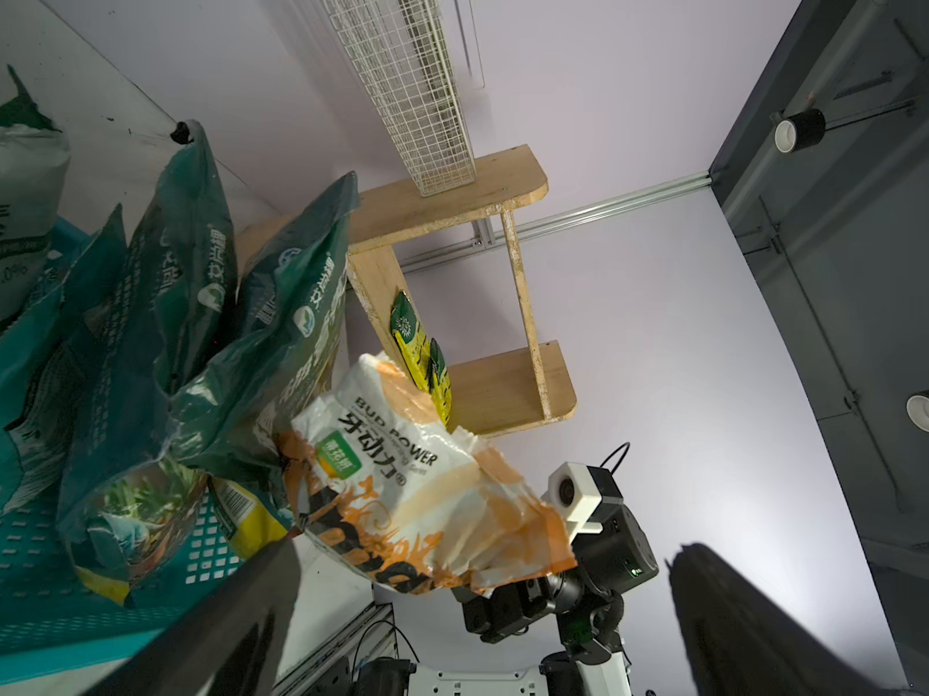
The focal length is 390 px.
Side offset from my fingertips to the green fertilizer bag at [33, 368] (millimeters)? 249 mm to the left
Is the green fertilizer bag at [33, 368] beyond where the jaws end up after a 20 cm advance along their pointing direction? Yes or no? No
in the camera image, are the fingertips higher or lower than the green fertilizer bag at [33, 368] Lower
